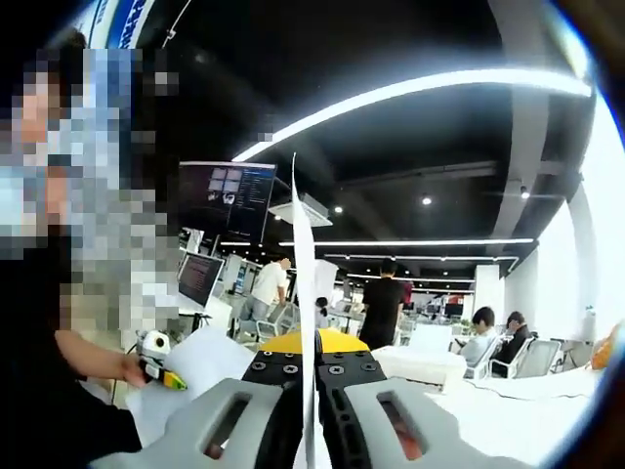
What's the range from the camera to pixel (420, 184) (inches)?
roughly 107.4 inches
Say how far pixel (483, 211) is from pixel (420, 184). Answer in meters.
roughly 1.442 meters
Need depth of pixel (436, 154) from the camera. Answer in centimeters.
roughly 215.6 centimeters
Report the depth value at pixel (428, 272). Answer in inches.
roughly 220.1 inches
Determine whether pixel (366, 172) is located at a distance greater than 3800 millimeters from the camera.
no
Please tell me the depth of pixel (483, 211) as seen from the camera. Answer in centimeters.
roughly 268.7 centimeters
